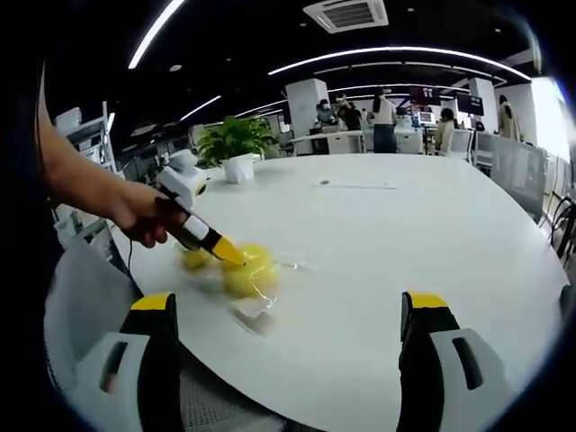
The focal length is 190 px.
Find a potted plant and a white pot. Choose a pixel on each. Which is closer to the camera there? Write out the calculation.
Potted plant: at (229, 144), depth ≈ 77.0 cm
White pot: at (238, 168), depth ≈ 85.2 cm
Comparison: 77.0 < 85.2
Closer to the camera: potted plant
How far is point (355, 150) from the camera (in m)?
3.110
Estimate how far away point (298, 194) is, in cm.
59.8
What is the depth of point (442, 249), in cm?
23.4
